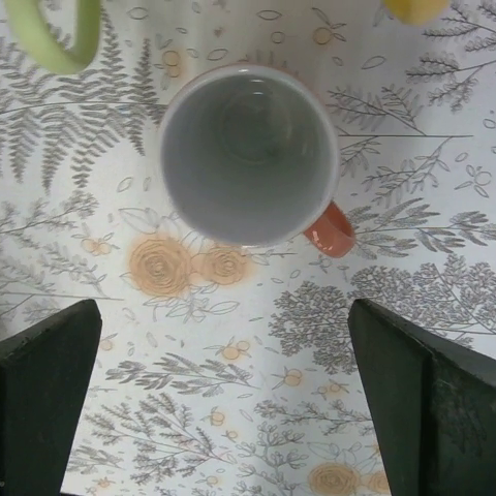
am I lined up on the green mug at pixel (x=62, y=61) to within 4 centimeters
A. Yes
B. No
B. No
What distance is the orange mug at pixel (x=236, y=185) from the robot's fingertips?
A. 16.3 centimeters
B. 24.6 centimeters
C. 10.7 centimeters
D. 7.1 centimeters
D. 7.1 centimeters
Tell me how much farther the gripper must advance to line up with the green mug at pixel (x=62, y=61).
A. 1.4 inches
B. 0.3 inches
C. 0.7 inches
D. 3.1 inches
D. 3.1 inches
